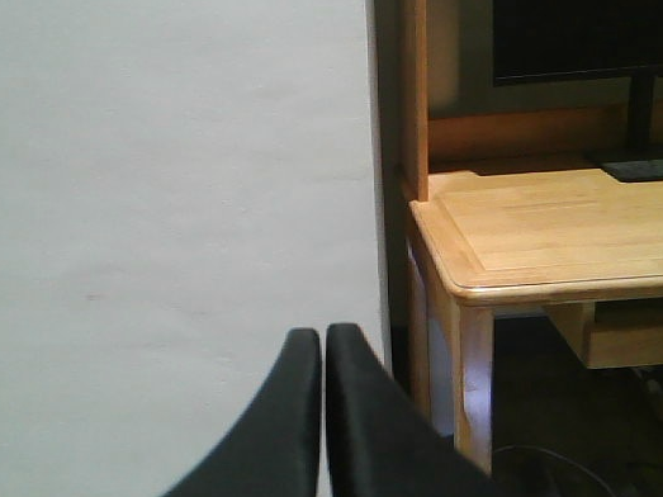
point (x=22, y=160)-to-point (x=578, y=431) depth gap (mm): 652
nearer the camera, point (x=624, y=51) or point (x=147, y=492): point (x=624, y=51)
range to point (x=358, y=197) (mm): 928
